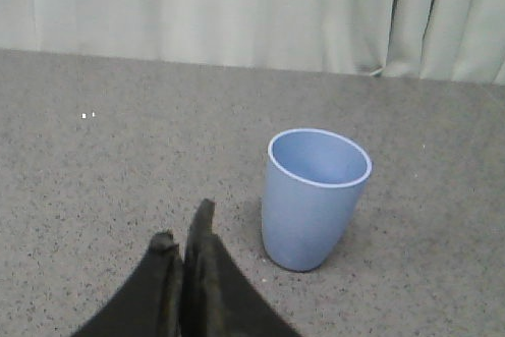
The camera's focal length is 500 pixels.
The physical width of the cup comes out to seventy millimetres.
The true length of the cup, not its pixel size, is one hundred nineteen millimetres.
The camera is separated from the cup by four hundred thirty-five millimetres.
